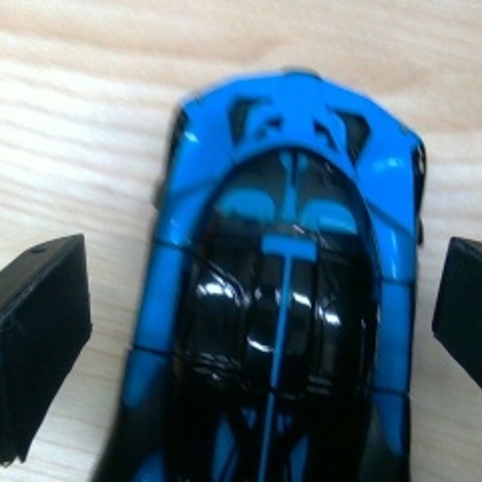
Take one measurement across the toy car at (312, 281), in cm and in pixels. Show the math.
True size ≈ 5.8 cm
Edge pixels: (147, 272), (413, 287)
Size in the image = √((413 - 147)² + (287 - 272)²) = 266 px
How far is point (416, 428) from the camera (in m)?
0.11
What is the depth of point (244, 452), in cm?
7.6
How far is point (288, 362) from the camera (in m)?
0.08
